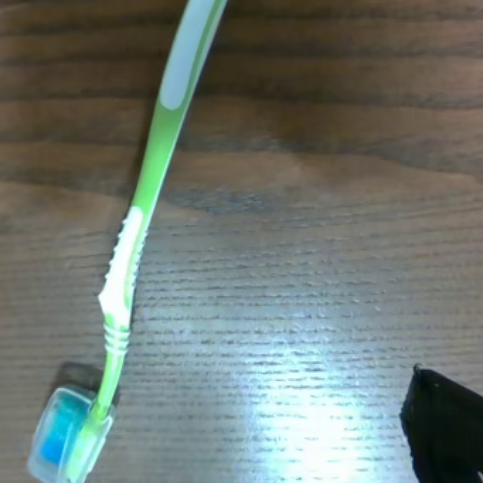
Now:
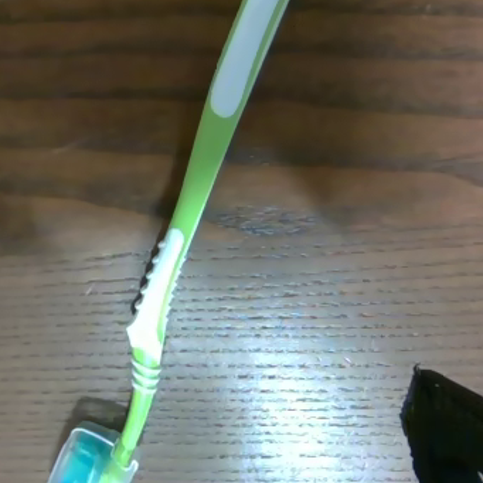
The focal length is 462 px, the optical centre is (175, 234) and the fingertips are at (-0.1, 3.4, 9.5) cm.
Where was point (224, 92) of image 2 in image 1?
[171, 87]
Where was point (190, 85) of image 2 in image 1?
[147, 85]
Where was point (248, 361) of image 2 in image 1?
[208, 328]
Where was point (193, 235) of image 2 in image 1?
[152, 214]
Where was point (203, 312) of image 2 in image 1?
[167, 283]
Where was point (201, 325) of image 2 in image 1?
[165, 295]
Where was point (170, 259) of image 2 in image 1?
[131, 235]
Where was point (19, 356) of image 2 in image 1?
[9, 325]
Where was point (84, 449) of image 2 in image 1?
[65, 406]
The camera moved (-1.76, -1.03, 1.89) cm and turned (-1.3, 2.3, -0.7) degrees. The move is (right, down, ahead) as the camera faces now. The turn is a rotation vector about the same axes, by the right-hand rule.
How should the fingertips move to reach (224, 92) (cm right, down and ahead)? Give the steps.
In image 1: (171, 87)
Lens distortion: small
With the camera's turn undone = (171, 87) rotated by (1.3, -2.3, 0.7) degrees = (154, 75)
Parallax in x = 154 - 224 = -70 px
Pixels from centre = 154 - 175 = -21 px
Depth = (focal length * move right - pixels from centre * move ahead) / parallax = (462 * (-1.76) - (-21) * 1.89) / (-70) = (-813.12 - (-39.69)) / (-70) = -773.43 / (-70) = 11.0 cm
Right of the camera = (x - centre x) * depth / focal length = (224 - 175) * 11.0 / 462 = 1.2 cm
Down from the camera = (y - centre y) * depth / focal length = (92 - 234) * 11.0 / 462 = -3.4 cm
From the fingertips = (right, down, depth) - fingertips = (1.2, -3.4, 11.0) - (-0.1, 3.4, 9.5) = (1.3, -6.8, 1.5) cm
Between the fingers? no
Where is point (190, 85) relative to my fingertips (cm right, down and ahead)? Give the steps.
In image 1: (147, 85)
Lens distortion: small
With the camera's turn undone = (147, 85) rotated by (1.3, -2.3, 0.7) degrees = (130, 72)
Parallax in x = 130 - 190 = -60 px
Pixels from centre = 130 - 175 = -45 px
Depth = (focal length * move right - pixels from centre * move ahead) / parallax = (462 * (-1.76) - (-45) * 1.89) / (-60) = (-813.12 - (-85.05)) / (-60) = -728.07 / (-60) = 12.1 cm
Right of the camera = (x - centre x) * depth / focal length = (190 - 175) * 12.1 / 462 = 0.4 cm
Down from the camera = (y - centre y) * depth / focal length = (85 - 234) * 12.1 / 462 = -3.9 cm
From the fingertips = (right, down, depth) - fingertips = (0.4, -3.9, 12.1) - (-0.1, 3.4, 9.5) = (0.5, -7.3, 2.6) cm
Between the fingers? no
